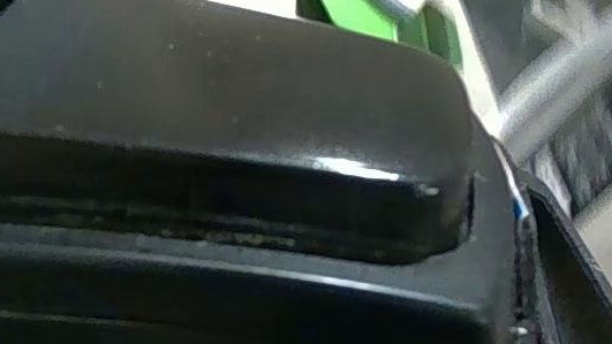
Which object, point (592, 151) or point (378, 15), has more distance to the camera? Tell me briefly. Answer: Point (378, 15) sits farther back.
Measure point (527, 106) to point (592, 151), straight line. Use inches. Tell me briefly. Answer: Around 2.7 in.
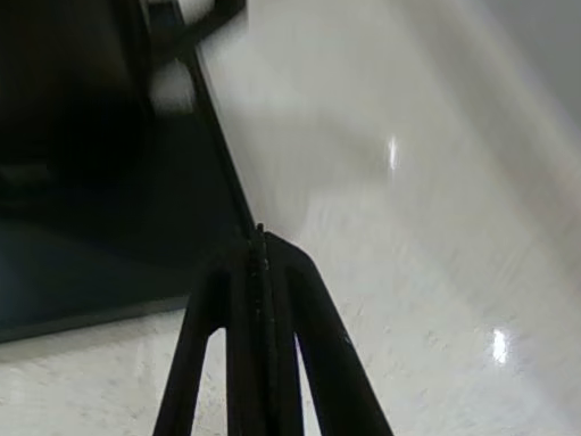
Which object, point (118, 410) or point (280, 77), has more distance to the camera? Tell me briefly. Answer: Point (280, 77) sits farther back.
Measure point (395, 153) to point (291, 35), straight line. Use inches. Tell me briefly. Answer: Around 4.4 in.
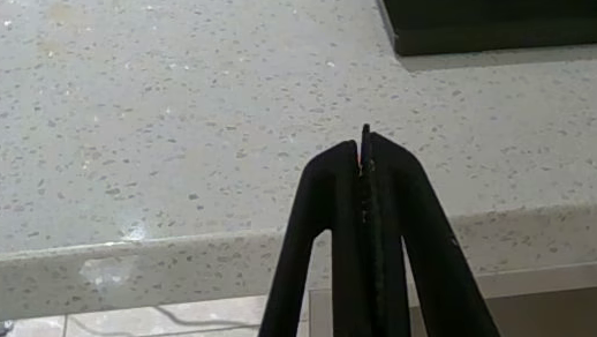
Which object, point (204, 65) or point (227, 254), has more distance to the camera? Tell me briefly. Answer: Point (204, 65) sits farther back.
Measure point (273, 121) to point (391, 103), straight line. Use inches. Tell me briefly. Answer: Around 2.1 in.
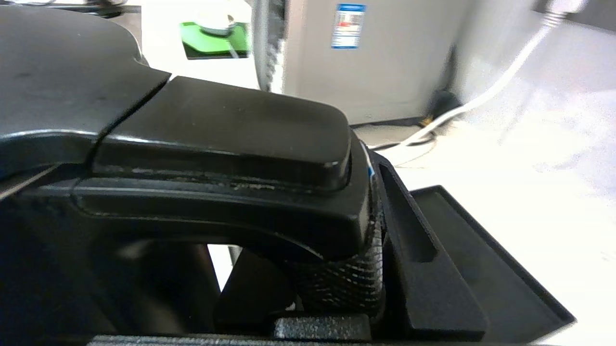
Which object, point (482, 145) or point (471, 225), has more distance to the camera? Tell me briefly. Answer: Point (482, 145) sits farther back.
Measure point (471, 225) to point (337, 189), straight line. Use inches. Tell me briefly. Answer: Around 18.2 in.
